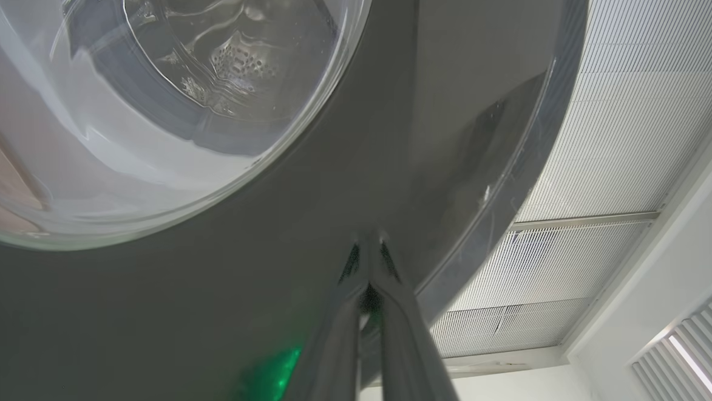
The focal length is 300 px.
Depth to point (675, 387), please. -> It's 153.2 cm away.
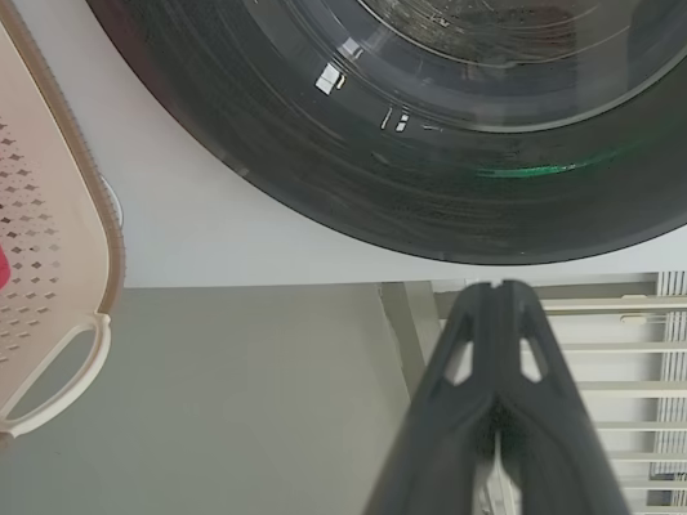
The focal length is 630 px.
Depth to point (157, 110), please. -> It's 47.6 cm away.
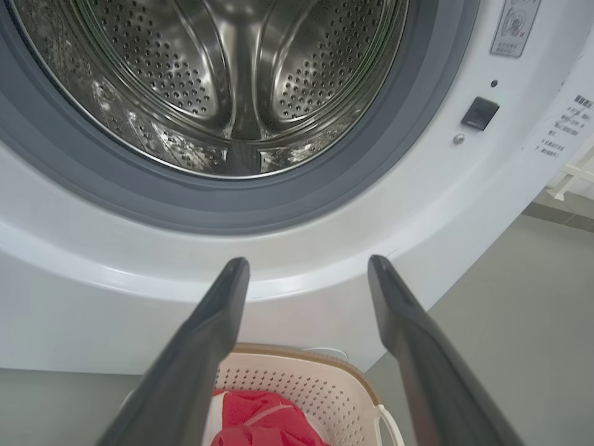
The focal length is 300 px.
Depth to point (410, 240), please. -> It's 28.6 cm away.
